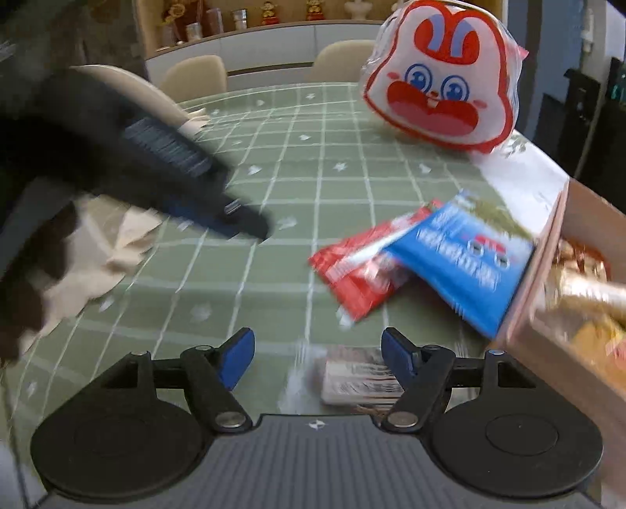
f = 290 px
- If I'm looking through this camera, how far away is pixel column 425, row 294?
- About 19.2 cm from the camera.
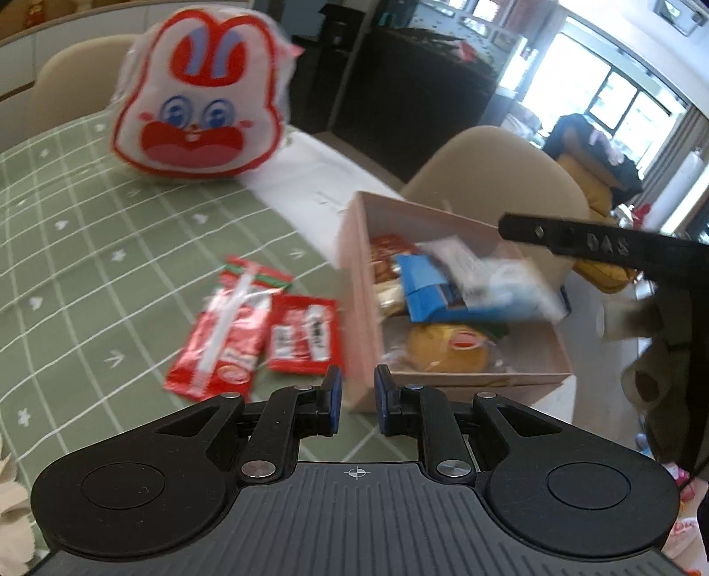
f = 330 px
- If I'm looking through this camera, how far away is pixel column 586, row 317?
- About 194.1 cm from the camera.
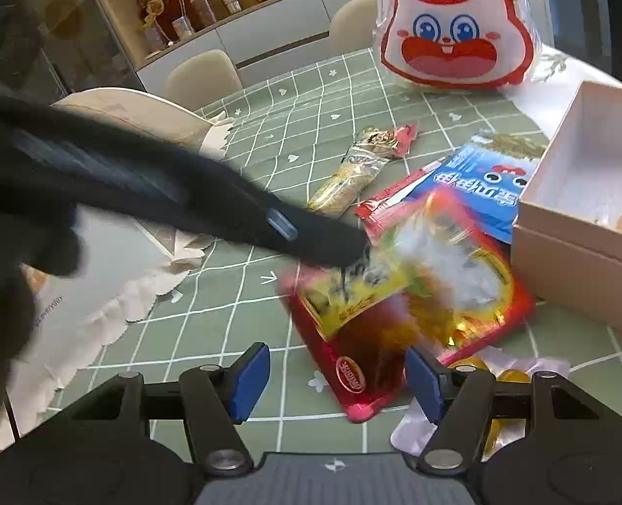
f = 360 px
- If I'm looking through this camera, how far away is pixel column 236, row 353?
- About 24.9 cm from the camera.
